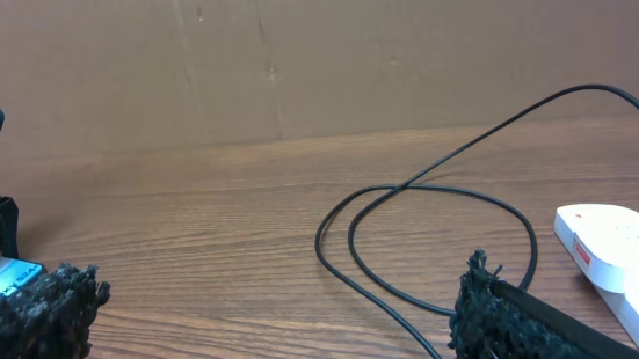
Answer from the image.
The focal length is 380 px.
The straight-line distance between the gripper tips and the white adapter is 0.30 m.
